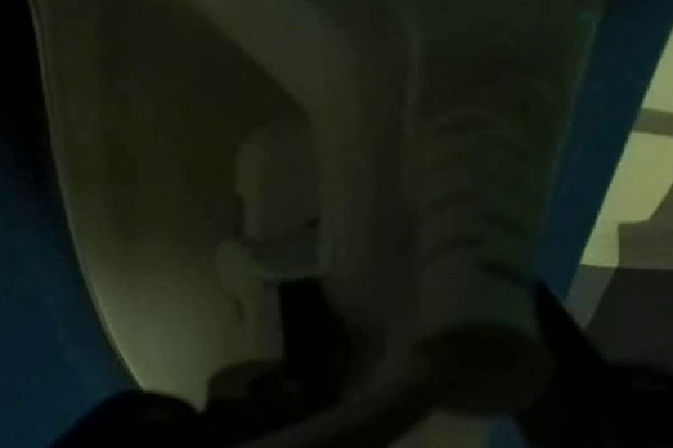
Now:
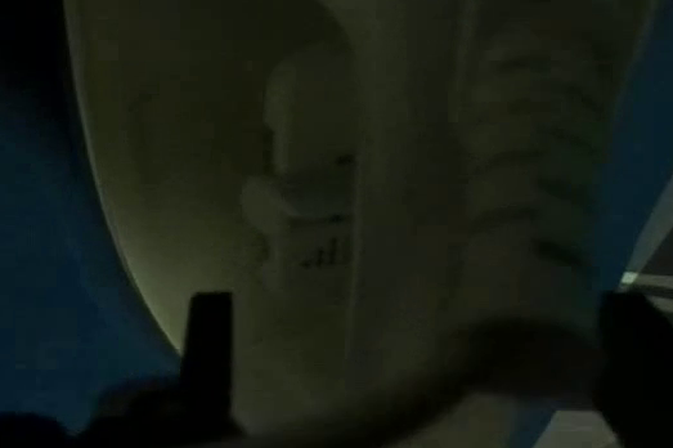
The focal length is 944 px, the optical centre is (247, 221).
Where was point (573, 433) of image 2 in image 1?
out of view
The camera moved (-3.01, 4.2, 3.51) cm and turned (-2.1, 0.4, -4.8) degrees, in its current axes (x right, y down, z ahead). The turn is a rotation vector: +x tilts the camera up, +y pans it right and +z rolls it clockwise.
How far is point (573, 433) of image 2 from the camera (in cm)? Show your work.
Same point in image 1: out of view, so can't triangulate
Estimated depth: about 44.9 cm
